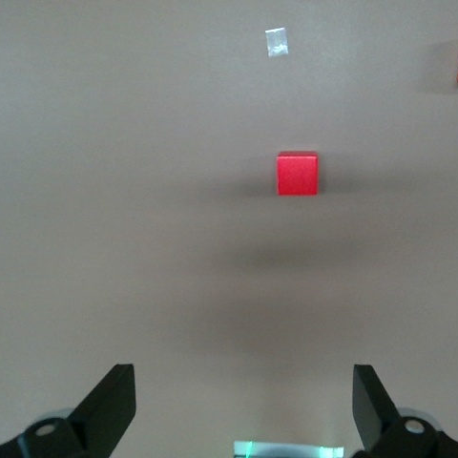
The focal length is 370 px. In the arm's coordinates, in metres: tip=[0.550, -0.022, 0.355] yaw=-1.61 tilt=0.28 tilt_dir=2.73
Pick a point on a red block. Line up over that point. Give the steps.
Red block: at (296, 174)
Where the gripper would land: (285, 195)
Error right in the picture ~ 0.013 m
Error up in the picture ~ 0.028 m
Picture right, in the arm's axes = (cos(yaw), sin(yaw)) = (cos(-1.61), sin(-1.61)) = (-0.039, -0.999)
Picture up, in the arm's axes = (-sin(yaw), cos(yaw)) = (0.999, -0.039)
Move = error right * picture right + error up * picture up = 0.013 * (-0.039, -0.999) + 0.028 * (0.999, -0.039) = (0.027, -0.014) m
Target = tip + move = (0.550, -0.022) + (0.027, -0.014) = (0.577, -0.036) m
Distance to move = sqrt(0.027**2 + (-0.014)**2) = 0.030 m
Already lined up (within 0.02 m)? 0.030 >= 0.02, so no
